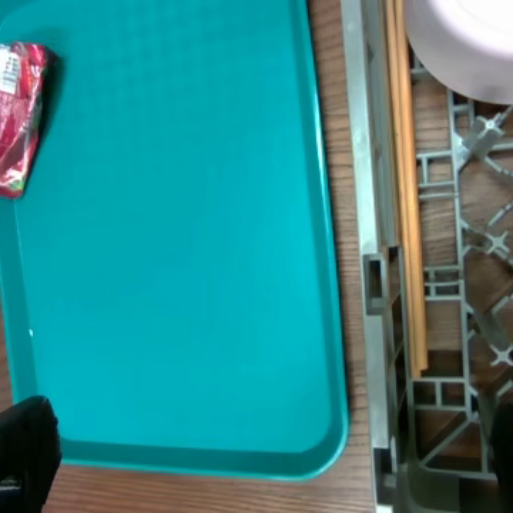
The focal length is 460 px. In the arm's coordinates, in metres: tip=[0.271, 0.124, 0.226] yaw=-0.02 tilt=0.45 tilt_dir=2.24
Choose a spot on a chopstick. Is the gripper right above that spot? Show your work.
Chopstick: at (398, 47)
Going straight down, the gripper lands at: (359, 304)
Gap right in the image: about 0.012 m
Gap up in the image: about 0.142 m
Image right, in the arm's axes = (cos(yaw), sin(yaw)) = (cos(-0.02), sin(-0.02)) = (1.000, -0.020)
Image up, in the arm's axes = (-sin(yaw), cos(yaw)) = (0.020, 1.000)
Move = gap right * image right + gap up * image up = 0.012 * (1.000, -0.020) + 0.142 * (0.020, 1.000) = (0.015, 0.142) m
Target = tip + move = (0.271, 0.124) + (0.015, 0.142) = (0.286, 0.266) m
Distance to move = sqrt(0.015^2 + 0.142^2) = 0.143 m
Lined up (within 0.02 m)? 0.143 >= 0.02, so no
